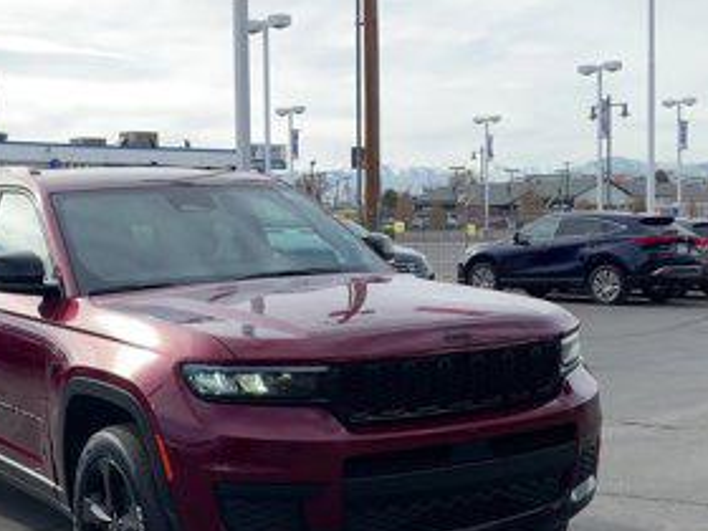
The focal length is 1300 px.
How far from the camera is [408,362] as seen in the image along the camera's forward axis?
14.3 ft

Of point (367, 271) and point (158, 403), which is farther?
point (367, 271)

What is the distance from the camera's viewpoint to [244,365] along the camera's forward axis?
4.25 meters

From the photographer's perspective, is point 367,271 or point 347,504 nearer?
point 347,504

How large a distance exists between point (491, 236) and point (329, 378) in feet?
147

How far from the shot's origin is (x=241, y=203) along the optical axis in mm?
6027

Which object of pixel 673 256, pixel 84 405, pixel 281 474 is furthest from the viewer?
pixel 673 256

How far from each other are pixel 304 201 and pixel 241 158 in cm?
1463

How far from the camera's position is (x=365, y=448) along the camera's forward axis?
4.21m

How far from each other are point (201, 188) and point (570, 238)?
1602 centimetres

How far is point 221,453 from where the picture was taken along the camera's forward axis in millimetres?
4190

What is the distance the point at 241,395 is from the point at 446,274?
26.4 meters

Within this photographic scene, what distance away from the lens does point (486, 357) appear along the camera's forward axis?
14.9 feet

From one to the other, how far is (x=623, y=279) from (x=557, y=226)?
65.0 inches

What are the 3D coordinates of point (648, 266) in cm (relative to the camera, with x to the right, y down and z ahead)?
(453, 3, 2052)

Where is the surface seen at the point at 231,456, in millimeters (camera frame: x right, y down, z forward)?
(-398, 621, 4184)

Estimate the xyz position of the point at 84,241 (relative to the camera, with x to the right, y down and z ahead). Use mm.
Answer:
(-1142, -103, 5445)

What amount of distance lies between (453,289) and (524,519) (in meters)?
1.04

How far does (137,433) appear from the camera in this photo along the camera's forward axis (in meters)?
4.55

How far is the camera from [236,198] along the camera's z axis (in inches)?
238

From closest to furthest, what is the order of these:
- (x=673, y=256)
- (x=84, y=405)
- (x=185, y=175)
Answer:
(x=84, y=405) → (x=185, y=175) → (x=673, y=256)

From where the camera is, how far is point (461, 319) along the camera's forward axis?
4584 mm

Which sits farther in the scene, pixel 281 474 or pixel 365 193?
pixel 365 193
